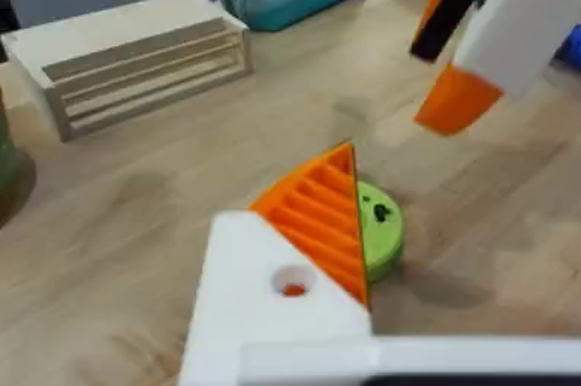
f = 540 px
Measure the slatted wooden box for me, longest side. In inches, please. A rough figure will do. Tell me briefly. The true length of the slatted wooden box, not its pixel size, is 7 inches.
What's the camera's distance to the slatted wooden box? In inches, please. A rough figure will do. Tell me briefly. In this image, the depth of the slatted wooden box is roughly 19 inches.
